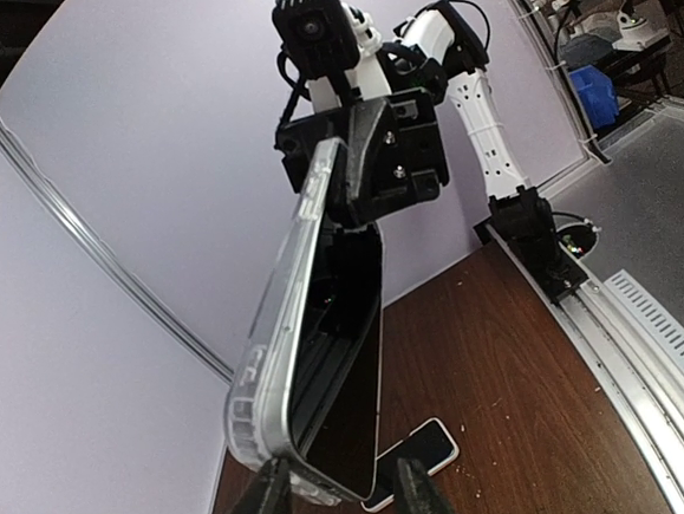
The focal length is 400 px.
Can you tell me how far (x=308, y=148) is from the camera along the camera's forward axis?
8.89 inches

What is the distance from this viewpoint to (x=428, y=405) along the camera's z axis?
0.550 m

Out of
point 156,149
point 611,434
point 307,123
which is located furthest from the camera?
point 156,149

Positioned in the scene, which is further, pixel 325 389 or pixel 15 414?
pixel 15 414

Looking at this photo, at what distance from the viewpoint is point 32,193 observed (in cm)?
74.3

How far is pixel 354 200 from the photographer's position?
0.560 feet

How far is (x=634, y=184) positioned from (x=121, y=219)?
3.470 ft

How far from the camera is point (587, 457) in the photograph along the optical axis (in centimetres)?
33.5

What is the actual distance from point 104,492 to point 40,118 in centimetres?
79.8

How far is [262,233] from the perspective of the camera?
81.6 centimetres

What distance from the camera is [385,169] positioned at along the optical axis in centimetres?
21.9

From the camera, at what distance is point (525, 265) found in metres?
0.635

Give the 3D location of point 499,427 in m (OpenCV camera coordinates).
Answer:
(0.199, 0.213, 0.444)

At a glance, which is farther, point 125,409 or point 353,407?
point 125,409

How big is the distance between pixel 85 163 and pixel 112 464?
0.633 meters

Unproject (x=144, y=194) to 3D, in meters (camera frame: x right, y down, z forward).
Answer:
(-0.426, -0.138, 0.783)

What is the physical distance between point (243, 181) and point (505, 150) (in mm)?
492

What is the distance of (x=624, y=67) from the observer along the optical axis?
0.937 meters

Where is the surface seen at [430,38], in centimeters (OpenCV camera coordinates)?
(10.5, -26.0, 41.7)

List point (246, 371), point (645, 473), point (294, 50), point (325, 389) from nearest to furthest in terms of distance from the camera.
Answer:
1. point (246, 371)
2. point (325, 389)
3. point (294, 50)
4. point (645, 473)

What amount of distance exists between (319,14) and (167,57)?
63.3 cm

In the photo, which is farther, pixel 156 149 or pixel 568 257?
pixel 156 149

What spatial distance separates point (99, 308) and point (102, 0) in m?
0.658
